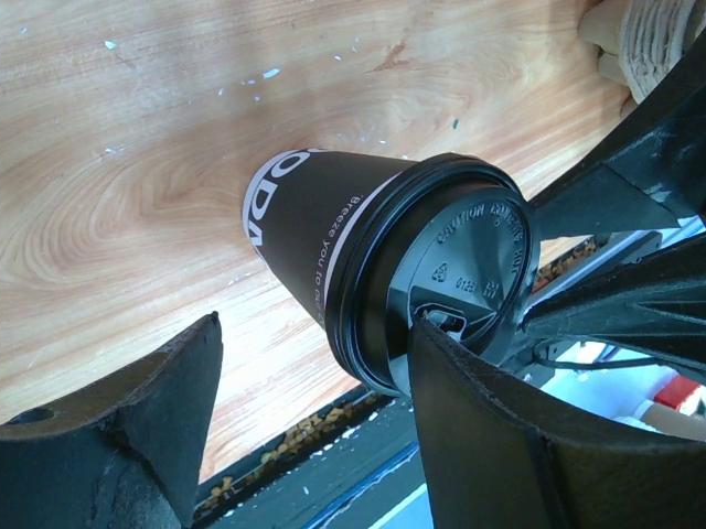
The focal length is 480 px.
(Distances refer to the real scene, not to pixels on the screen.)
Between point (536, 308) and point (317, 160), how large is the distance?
10.6cm

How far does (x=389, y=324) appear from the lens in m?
0.14

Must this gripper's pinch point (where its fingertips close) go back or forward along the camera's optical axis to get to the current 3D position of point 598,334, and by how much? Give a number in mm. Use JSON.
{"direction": "forward", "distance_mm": 27}

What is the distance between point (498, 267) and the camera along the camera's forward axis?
16.6 cm

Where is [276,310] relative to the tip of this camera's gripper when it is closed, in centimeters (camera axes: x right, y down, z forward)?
(-3.1, 0.7, 12.0)

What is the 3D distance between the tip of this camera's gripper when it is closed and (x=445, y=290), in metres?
0.04

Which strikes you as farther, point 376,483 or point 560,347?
point 560,347

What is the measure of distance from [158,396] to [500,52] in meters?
0.30

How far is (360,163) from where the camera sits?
0.600 feet

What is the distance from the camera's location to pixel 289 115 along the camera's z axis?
23.3 centimetres

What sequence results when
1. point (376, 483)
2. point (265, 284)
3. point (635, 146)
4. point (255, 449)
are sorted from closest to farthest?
point (635, 146) < point (265, 284) < point (255, 449) < point (376, 483)

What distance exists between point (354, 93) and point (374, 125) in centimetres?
2.2

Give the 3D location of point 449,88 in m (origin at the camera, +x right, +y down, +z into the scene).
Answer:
(0.057, -0.106, 0.292)

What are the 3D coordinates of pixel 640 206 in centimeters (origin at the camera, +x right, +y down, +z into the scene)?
(11.2, -2.3, 19.4)

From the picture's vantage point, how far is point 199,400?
4.47 inches

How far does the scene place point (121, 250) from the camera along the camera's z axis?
0.20m

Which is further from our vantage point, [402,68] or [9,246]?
[402,68]

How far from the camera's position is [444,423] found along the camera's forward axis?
0.348 feet

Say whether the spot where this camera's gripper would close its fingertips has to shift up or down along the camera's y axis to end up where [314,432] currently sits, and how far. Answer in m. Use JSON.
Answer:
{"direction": "down", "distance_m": 0.102}

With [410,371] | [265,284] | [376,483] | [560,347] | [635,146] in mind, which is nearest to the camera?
[410,371]

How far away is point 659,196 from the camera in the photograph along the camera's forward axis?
0.19 meters

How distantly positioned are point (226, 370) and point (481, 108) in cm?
22.8

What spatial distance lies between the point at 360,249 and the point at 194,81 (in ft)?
0.38

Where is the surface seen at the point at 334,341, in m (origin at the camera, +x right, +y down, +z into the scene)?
(-0.006, 0.024, 0.150)

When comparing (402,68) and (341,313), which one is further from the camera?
(402,68)

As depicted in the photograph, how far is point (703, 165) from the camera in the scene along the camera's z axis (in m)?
0.18

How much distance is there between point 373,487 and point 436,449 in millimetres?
305
